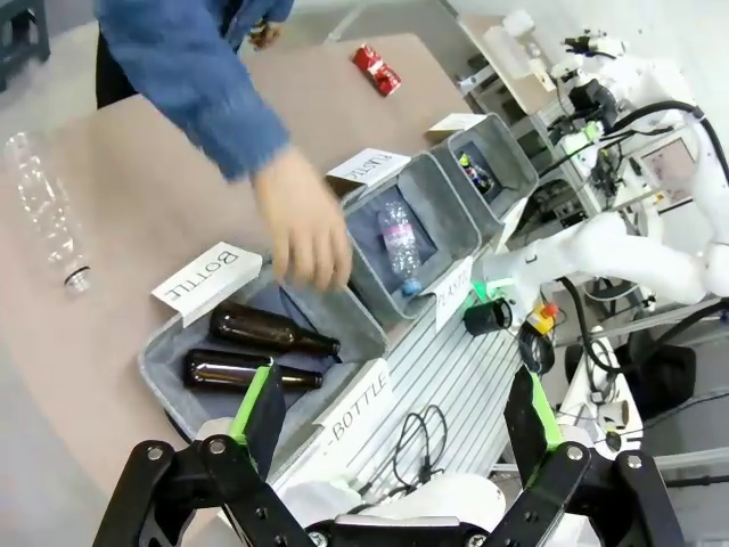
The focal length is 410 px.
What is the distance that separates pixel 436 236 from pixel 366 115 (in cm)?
30.2

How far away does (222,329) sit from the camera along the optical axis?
50.9 centimetres

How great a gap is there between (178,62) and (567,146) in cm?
190.3

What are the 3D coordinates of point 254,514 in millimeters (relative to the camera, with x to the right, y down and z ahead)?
(-23, 50, 76)

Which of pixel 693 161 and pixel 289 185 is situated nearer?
pixel 289 185

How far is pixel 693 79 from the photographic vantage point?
2.170 m

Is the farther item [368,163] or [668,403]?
[668,403]

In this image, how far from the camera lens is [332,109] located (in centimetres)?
79.6

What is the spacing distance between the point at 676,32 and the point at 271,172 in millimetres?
3422

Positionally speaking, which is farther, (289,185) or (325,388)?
(325,388)

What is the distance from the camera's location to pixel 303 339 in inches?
22.54

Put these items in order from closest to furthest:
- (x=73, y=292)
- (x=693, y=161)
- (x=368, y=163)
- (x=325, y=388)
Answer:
(x=73, y=292) → (x=325, y=388) → (x=368, y=163) → (x=693, y=161)

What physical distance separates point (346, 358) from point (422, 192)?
0.385 metres

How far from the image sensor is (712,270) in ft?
2.141

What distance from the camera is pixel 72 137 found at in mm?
491

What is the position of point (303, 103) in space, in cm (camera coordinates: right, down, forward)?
(-12.1, -34.7, 75.8)

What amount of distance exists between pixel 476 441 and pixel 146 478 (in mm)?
1009

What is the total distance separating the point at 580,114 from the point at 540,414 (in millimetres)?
791

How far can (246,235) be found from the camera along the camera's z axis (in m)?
0.623

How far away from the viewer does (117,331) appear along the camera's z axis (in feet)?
1.567

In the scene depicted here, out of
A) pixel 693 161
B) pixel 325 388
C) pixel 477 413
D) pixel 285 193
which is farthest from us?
pixel 693 161

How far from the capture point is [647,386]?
2138 millimetres

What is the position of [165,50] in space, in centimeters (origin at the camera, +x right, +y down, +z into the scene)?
(-20.3, -23.3, 34.2)
